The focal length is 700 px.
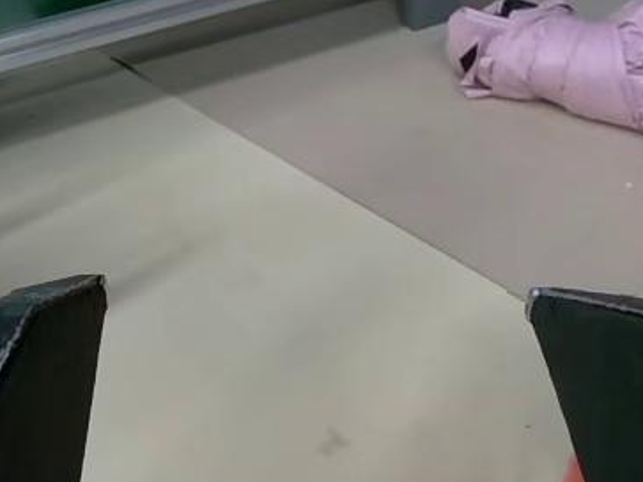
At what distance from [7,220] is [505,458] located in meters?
0.282

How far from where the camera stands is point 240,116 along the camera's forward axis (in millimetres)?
447

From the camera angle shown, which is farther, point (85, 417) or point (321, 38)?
point (321, 38)

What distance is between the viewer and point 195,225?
14.25 inches

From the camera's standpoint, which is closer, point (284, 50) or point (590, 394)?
point (590, 394)

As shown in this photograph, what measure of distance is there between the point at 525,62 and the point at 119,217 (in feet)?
0.809

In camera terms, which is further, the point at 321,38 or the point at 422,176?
the point at 321,38

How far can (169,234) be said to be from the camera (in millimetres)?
358

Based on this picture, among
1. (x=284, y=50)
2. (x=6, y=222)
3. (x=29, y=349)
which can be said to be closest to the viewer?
(x=29, y=349)

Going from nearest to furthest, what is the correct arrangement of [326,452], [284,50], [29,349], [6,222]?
[29,349], [326,452], [6,222], [284,50]

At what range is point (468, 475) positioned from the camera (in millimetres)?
246

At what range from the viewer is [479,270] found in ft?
1.074

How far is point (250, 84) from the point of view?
18.77 inches

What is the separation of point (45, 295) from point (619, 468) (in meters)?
0.070

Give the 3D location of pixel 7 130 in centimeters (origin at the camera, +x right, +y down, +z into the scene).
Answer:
(-20.4, -7.3, 44.6)

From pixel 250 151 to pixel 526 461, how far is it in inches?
9.45

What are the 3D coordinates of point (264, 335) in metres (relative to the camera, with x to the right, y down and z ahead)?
(-0.024, 0.041, 0.301)

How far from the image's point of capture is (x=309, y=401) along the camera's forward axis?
0.273 meters

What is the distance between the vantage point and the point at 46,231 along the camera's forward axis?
0.366 meters

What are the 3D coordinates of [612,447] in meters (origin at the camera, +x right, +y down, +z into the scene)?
(0.034, 0.024, 0.084)

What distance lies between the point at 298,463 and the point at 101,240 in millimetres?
170

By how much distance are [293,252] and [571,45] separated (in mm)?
200

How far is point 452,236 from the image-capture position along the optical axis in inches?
13.65
